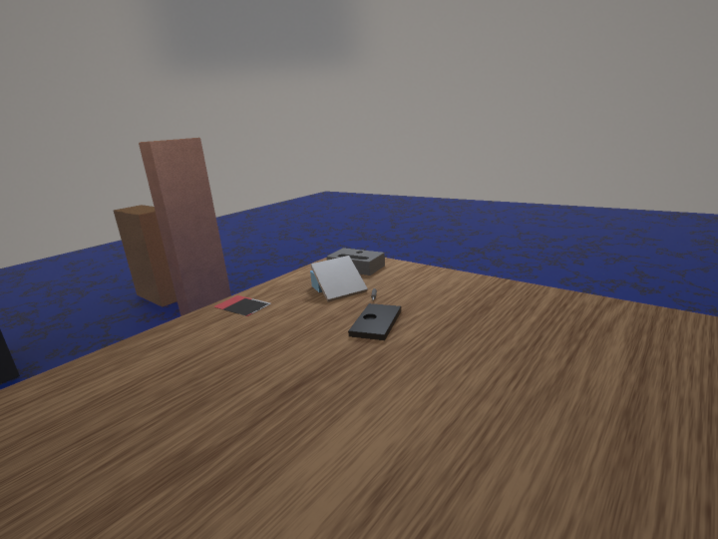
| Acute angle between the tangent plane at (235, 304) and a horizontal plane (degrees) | 0 |
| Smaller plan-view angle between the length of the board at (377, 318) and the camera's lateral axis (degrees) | 70 |
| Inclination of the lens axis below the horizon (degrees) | 20 |
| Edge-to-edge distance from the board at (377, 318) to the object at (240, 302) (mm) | 173 |
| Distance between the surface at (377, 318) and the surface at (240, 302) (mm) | 259 |
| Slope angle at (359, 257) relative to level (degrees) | 4 |
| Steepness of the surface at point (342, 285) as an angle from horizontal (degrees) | 33 |
